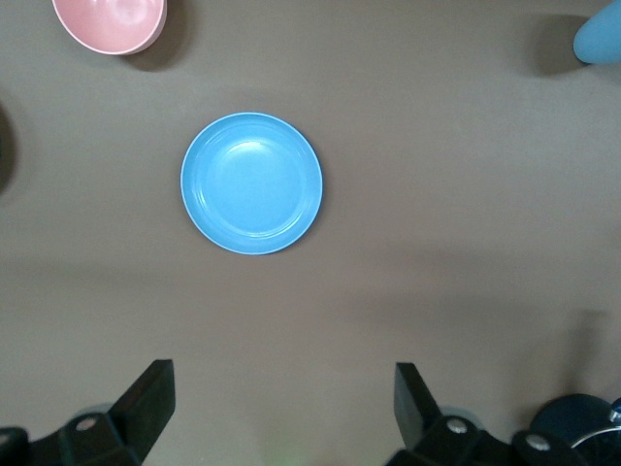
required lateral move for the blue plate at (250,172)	Left.
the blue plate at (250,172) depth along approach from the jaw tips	15.4 in.
